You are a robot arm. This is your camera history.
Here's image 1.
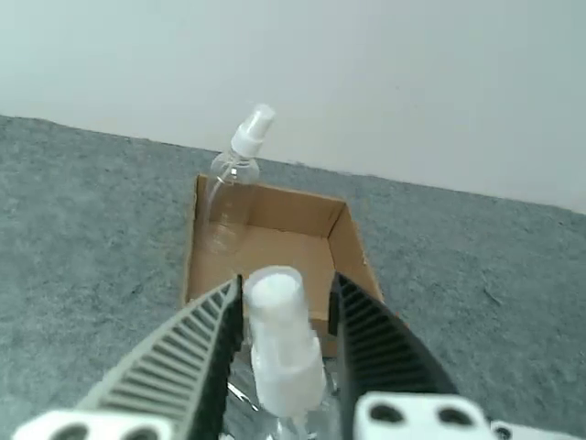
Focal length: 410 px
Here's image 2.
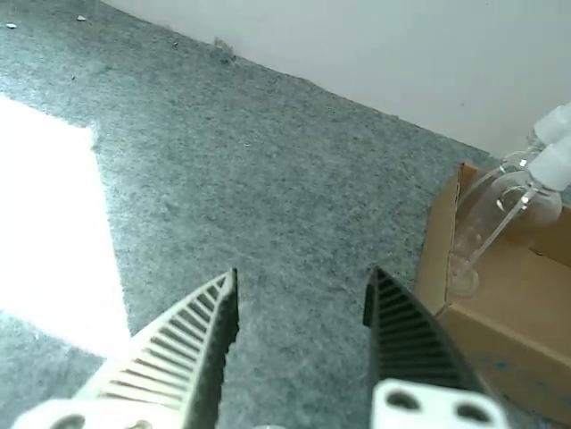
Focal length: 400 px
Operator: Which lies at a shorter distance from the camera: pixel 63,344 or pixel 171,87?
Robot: pixel 63,344
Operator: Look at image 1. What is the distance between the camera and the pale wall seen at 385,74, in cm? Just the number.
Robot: 59
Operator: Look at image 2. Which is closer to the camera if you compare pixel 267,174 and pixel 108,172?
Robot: pixel 108,172
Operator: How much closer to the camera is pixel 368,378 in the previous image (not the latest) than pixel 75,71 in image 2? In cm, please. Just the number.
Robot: 31
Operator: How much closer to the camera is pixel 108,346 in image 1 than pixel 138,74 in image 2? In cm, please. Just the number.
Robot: 5
